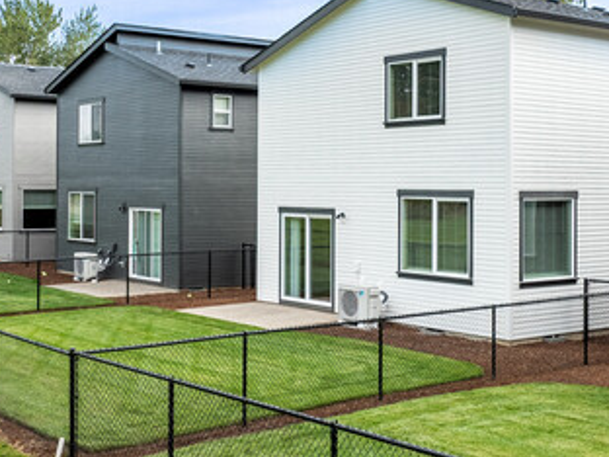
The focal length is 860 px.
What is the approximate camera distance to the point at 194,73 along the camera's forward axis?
22681 mm

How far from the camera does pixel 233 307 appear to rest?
1894 centimetres

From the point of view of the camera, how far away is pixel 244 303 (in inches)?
766

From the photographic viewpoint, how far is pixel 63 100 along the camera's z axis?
1055 inches

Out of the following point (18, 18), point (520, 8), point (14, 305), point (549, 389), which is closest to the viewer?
point (549, 389)

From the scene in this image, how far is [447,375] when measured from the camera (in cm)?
1246

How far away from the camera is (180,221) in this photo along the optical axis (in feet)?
72.6

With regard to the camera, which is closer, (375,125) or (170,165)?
(375,125)

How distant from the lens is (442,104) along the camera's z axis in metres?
16.0

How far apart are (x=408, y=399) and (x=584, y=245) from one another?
23.1 feet

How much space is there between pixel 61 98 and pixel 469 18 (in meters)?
15.7

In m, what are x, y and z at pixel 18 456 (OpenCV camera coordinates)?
(-2.81, 2.24, 8.32)

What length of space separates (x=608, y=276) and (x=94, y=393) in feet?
35.4

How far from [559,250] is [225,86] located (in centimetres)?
1013

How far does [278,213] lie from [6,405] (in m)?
10.1

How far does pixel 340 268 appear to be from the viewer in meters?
17.9

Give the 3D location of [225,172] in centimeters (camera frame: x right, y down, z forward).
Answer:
(-214, -150, 2290)

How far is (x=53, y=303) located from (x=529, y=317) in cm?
1014

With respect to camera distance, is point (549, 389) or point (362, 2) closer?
point (549, 389)

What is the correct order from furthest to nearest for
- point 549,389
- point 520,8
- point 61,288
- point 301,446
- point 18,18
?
point 18,18, point 61,288, point 520,8, point 549,389, point 301,446

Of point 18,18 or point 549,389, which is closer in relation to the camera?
point 549,389

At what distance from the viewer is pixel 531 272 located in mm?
15745

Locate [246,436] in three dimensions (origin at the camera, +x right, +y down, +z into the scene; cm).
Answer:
(-61, 214, 898)
